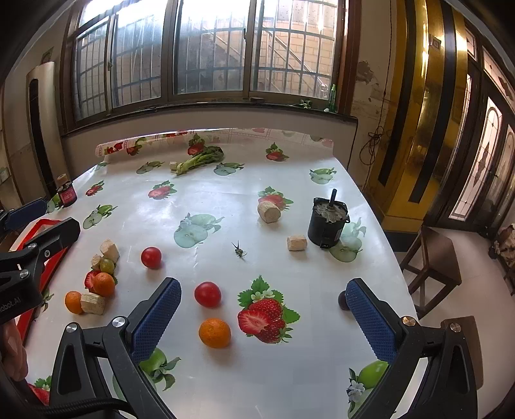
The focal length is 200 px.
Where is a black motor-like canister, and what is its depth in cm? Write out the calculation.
Location: (327, 222)
Edge pixels: (324, 249), (335, 189)
Apparent size = sqrt((335 - 324)^2 + (249 - 189)^2) = 61 px
Real size: about 9.6 cm
Distance from the camera = focal length * real size / apparent size = 200 * 9.6 / 61 = 31.5 cm
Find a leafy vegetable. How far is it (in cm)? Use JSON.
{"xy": [200, 160], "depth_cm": 52.8}
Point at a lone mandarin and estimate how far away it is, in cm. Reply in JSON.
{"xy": [214, 333], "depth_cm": 17.4}
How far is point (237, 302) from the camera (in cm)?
23.4
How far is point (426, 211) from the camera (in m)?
1.123
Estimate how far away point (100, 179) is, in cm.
48.1
